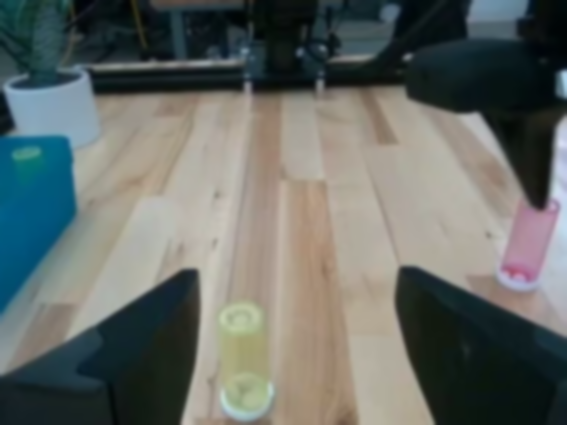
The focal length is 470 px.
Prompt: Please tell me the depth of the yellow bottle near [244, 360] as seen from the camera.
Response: 0.224 meters

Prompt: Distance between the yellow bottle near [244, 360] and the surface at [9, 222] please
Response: 0.194 meters

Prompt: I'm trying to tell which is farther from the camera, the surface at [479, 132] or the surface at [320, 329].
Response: the surface at [479, 132]

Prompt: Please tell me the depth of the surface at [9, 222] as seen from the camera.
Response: 0.304 meters

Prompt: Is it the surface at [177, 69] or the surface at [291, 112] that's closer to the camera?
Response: the surface at [291, 112]

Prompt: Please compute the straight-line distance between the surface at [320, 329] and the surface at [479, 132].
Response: 0.384 meters

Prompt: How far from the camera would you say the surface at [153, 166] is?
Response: 0.504 meters

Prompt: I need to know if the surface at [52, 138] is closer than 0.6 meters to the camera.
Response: yes

